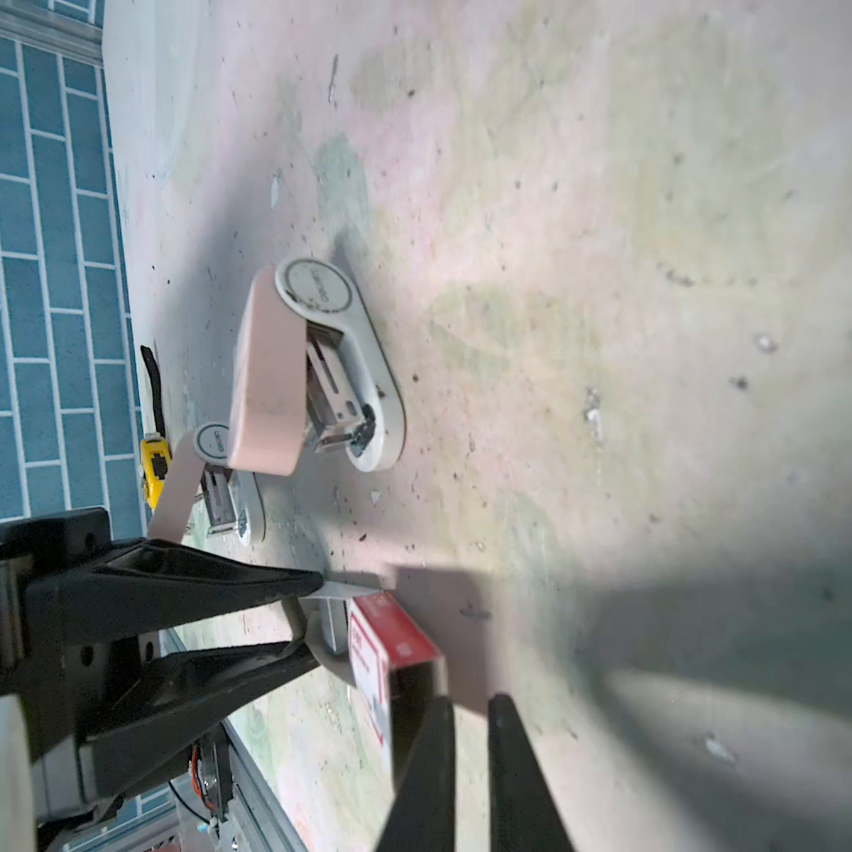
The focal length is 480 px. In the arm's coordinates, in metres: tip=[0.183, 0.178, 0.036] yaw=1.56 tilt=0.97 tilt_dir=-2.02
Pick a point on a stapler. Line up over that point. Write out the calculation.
Stapler: at (316, 370)
Spot straight below the gripper: (541, 677)
Gap right in the picture ≈ -0.068 m
Gap up in the picture ≈ 0.065 m
Picture right, in the arm's axes = (cos(yaw), sin(yaw)) = (cos(1.56), sin(1.56)) = (0.011, 1.000)
Picture up, in the arm's axes = (-sin(yaw), cos(yaw)) = (-1.000, 0.011)
Move = gap right × picture right + gap up × picture up = -0.068 × (0.011, 1.000) + 0.065 × (-1.000, 0.011) = (-0.066, -0.067) m
New position = tip + move = (0.183, 0.178) + (-0.066, -0.067) = (0.117, 0.111) m
Length of the move = √((-0.066)² + (-0.067)²) = 0.094 m
Already lined up (within 0.02 m)? 0.094 ≥ 0.02, so no
